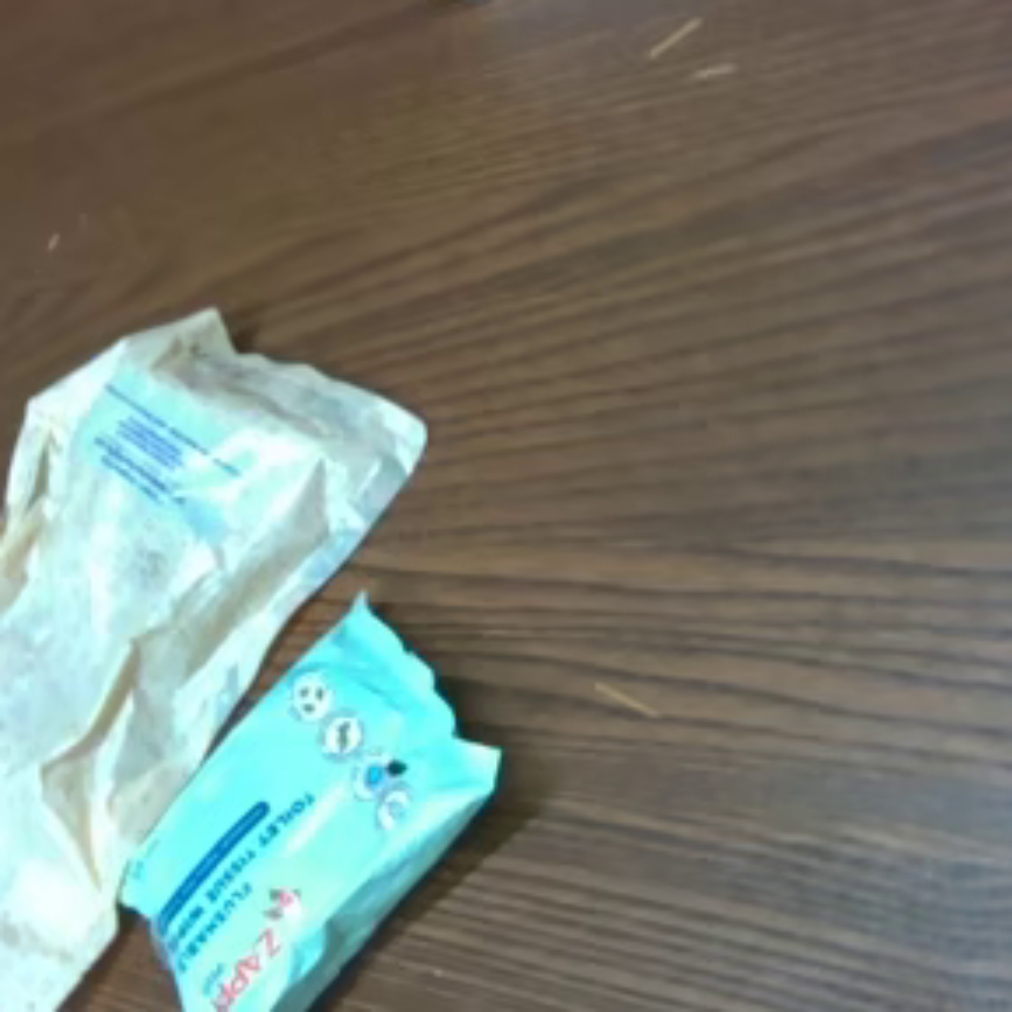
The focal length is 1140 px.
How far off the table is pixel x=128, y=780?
Measured up from the table, pixel x=128, y=780 is at 1.7 cm.
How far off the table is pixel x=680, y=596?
Measured up from the table, pixel x=680, y=596 is at 0.0 cm.
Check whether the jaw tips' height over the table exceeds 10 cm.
yep
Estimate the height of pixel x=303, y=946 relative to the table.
Measured up from the table, pixel x=303, y=946 is at 3.0 cm.
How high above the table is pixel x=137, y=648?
Measured up from the table, pixel x=137, y=648 is at 2.8 cm.
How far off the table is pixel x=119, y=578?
Measured up from the table, pixel x=119, y=578 is at 3.2 cm.
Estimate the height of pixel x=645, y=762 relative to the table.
Relative to the table, the height of pixel x=645, y=762 is 0.0 cm.
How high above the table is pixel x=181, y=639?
Pixel x=181, y=639 is 2.1 cm above the table.
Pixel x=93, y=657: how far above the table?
Pixel x=93, y=657 is 3.1 cm above the table.
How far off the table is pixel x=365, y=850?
Pixel x=365, y=850 is 2.8 cm above the table.
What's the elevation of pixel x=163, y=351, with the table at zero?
Relative to the table, the height of pixel x=163, y=351 is 2.2 cm.
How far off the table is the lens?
The lens's height over the table is 26.9 cm.
